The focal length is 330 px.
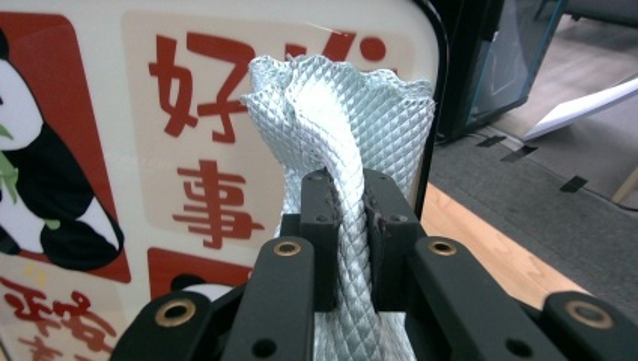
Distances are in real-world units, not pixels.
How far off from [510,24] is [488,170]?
2.016 ft

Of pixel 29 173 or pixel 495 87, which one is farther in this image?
pixel 495 87

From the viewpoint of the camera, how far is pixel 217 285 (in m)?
0.17

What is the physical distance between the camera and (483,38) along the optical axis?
118.4 cm

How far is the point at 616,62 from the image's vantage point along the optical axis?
7.174 feet

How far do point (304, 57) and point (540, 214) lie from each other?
1.45m

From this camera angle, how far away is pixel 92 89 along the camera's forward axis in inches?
5.58

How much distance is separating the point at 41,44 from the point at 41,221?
103 mm

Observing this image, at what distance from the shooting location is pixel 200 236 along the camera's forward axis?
0.16 meters

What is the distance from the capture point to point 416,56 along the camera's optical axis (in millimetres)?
108

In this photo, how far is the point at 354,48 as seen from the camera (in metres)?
0.11

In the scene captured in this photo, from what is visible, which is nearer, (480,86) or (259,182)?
(259,182)

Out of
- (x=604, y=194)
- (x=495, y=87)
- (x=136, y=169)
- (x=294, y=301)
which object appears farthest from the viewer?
(x=495, y=87)

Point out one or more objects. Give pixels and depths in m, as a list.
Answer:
- bunched pale blue cloth (339, 151): 0.092 m

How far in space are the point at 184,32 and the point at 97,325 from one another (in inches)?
7.89

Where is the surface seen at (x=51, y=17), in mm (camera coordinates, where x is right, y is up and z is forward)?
(-108, 66, 132)

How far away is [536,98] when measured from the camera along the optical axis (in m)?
1.89

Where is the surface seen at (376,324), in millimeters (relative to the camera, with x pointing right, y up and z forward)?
(15, -35, 80)
